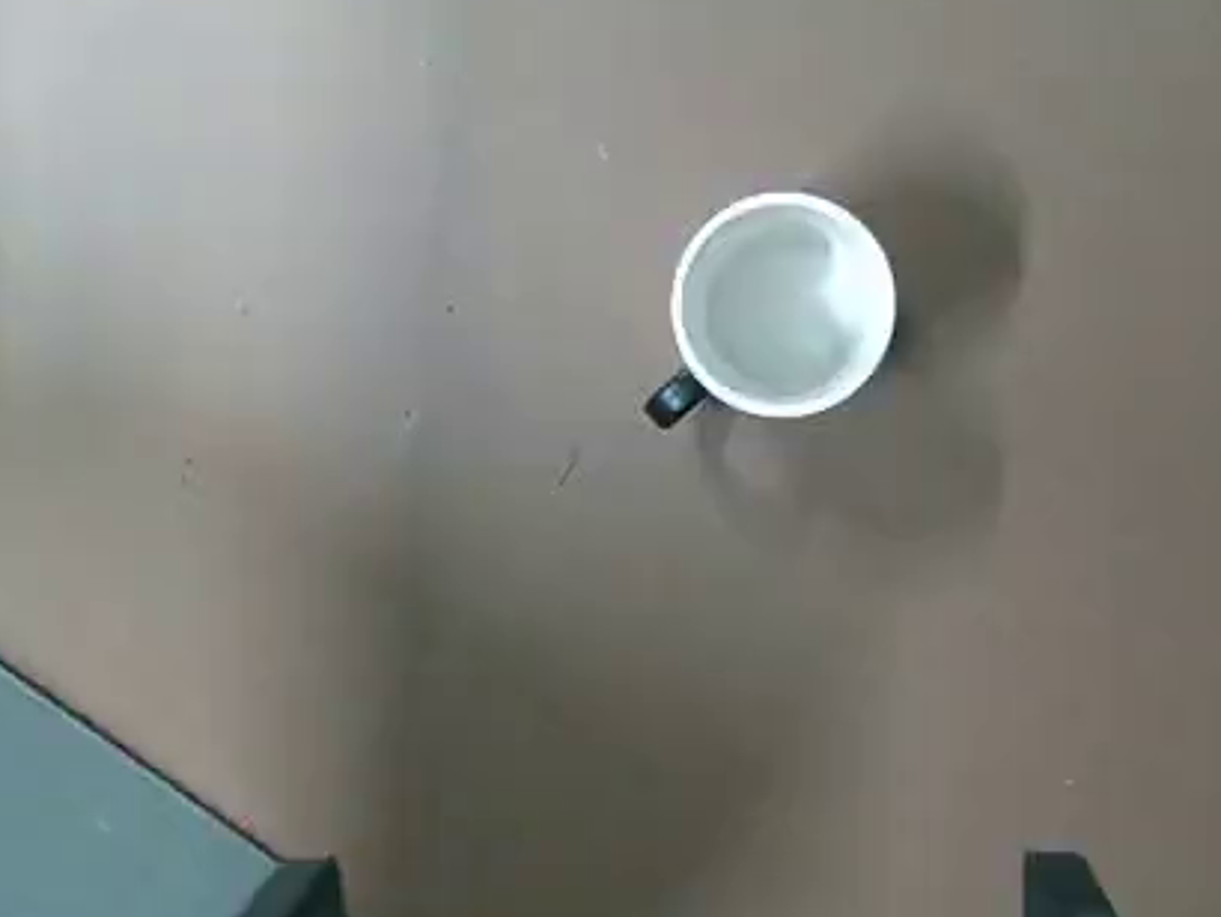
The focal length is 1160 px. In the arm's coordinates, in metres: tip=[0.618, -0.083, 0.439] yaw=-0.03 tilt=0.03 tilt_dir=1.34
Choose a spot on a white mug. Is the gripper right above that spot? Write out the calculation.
White mug: pixel (784, 302)
Going straight down, the gripper lands at: (738, 499)
Offset right in the picture ≈ 0.024 m
Offset up in the picture ≈ 0.099 m
Picture right, in the arm's axes = (cos(yaw), sin(yaw)) = (cos(-0.03), sin(-0.03)) = (1.000, -0.030)
Picture up, in the arm's axes = (-sin(yaw), cos(yaw)) = (0.030, 1.000)
Move = offset right × picture right + offset up × picture up = 0.024 × (1.000, -0.030) + 0.099 × (0.030, 1.000) = (0.027, 0.098) m
New position = tip + move = (0.618, -0.083) + (0.027, 0.098) = (0.645, 0.015) m
Distance to move = √(0.027² + 0.098²) = 0.102 m
Lined up (within 0.02 m)? 0.102 ≥ 0.02, so no
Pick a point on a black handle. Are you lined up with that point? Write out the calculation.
Black handle: pixel (683, 391)
Going straight down, the gripper lands at: (738, 499)
Offset right in the picture ≈ -0.023 m
Offset up in the picture ≈ 0.056 m
Picture right, in the arm's axes = (cos(yaw), sin(yaw)) = (cos(-0.03), sin(-0.03)) = (1.000, -0.030)
Picture up, in the arm's axes = (-sin(yaw), cos(yaw)) = (0.030, 1.000)
Move = offset right × picture right + offset up × picture up = -0.023 × (1.000, -0.030) + 0.056 × (0.030, 1.000) = (-0.021, 0.057) m
New position = tip + move = (0.618, -0.083) + (-0.021, 0.057) = (0.597, -0.026) m
Distance to move = √((-0.021)² + 0.057²) = 0.061 m
Lined up (within 0.02 m)? 0.061 ≥ 0.02, so no
